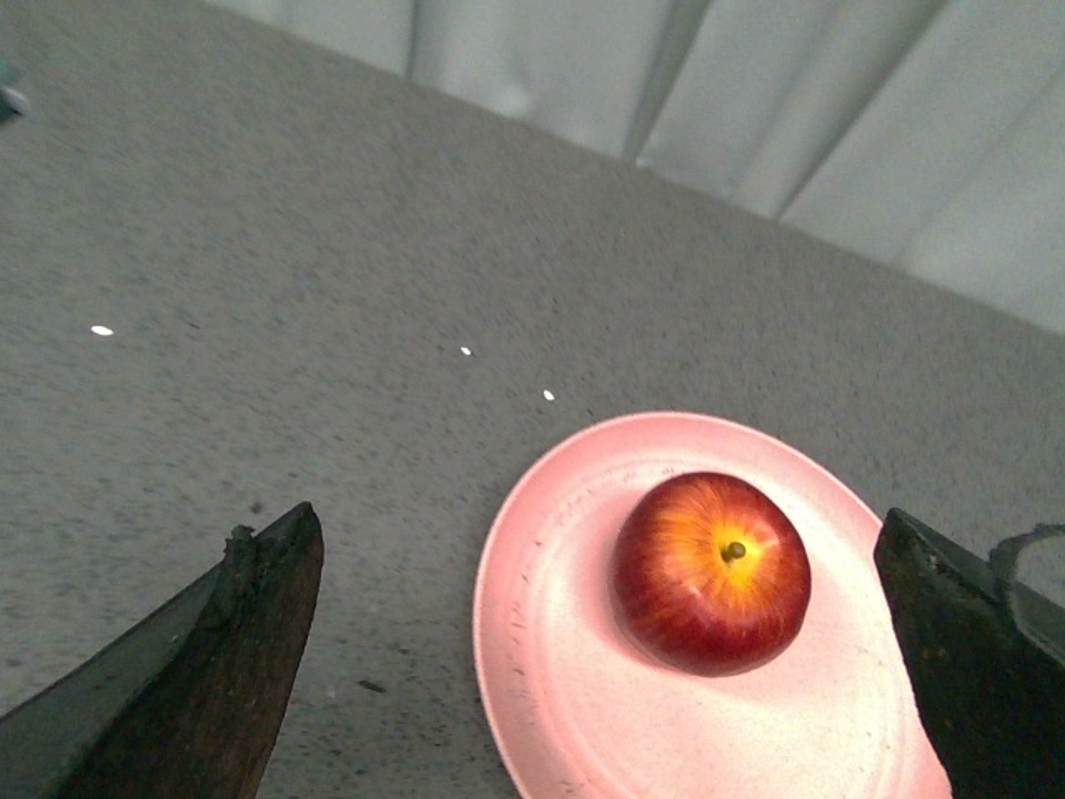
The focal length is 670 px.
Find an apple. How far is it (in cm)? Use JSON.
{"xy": [711, 568], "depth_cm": 24.6}
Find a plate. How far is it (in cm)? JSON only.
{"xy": [551, 684], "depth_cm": 27.2}
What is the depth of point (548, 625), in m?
0.287
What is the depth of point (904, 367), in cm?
46.7
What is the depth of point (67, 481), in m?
0.285
